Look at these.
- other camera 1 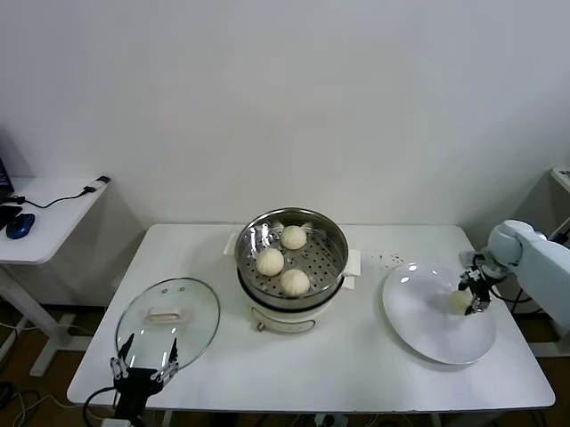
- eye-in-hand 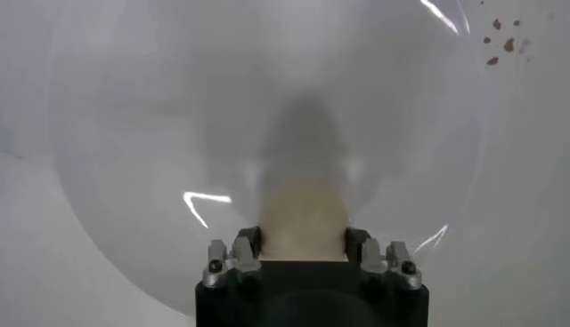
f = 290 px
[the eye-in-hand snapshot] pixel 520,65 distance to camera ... 24.4 centimeters
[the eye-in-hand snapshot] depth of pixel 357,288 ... 14.9 centimeters
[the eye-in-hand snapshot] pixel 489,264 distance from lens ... 26.4 centimeters
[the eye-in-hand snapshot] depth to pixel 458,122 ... 23.9 centimeters
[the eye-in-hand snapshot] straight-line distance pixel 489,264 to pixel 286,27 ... 27.0 centimeters
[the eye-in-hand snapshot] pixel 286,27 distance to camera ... 21.7 centimeters
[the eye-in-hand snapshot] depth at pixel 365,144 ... 23.6 centimeters
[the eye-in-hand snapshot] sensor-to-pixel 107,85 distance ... 21.0 centimeters
